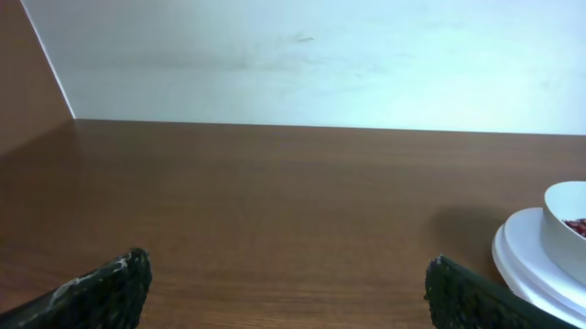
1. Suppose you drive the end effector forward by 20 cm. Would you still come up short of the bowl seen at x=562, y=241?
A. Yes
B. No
B
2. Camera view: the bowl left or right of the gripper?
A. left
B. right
B
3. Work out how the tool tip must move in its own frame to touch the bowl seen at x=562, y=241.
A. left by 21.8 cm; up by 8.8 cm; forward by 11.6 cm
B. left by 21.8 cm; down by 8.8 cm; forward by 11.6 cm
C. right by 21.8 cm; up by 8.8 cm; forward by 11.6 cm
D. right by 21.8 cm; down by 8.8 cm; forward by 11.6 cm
D
